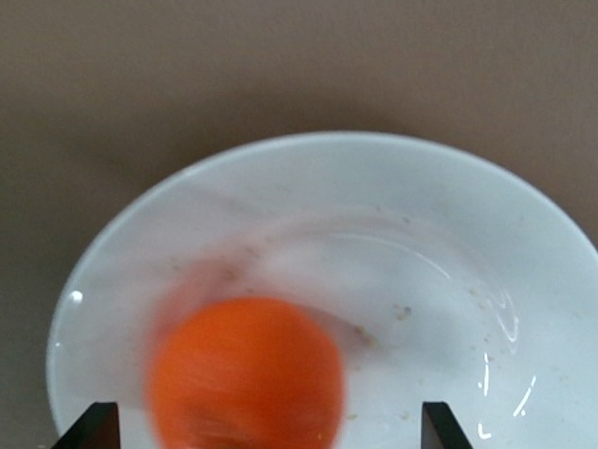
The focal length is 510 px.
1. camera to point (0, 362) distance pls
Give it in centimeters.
About 23.8 cm
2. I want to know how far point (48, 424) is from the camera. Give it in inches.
About 10.0 in
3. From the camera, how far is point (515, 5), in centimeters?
About 17.5 cm
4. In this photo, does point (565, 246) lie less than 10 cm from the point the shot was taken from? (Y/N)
N
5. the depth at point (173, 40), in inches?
About 7.1 in
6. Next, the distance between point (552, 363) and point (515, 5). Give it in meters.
About 0.138 m
